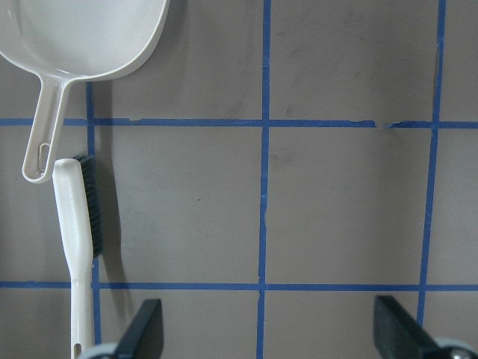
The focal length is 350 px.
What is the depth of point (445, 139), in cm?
48.3
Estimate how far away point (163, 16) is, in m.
0.437
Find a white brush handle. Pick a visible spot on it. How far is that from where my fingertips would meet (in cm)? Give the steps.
Where the fingertips would meet: pixel (266, 307), depth ≈ 16.0 cm
White brush handle: pixel (72, 206), depth ≈ 44.1 cm
Forward = object depth - fingertip depth = 44.1 - 16.0 = 28.1 cm
Right of the fingertips ≈ -23.0 cm
Down from the fingertips ≈ -2.3 cm
Total distance = √(forward² + right² + down²) = √(28.1² + (-23.0)² + (-2.3)²) = 36.4 cm
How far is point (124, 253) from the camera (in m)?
0.501
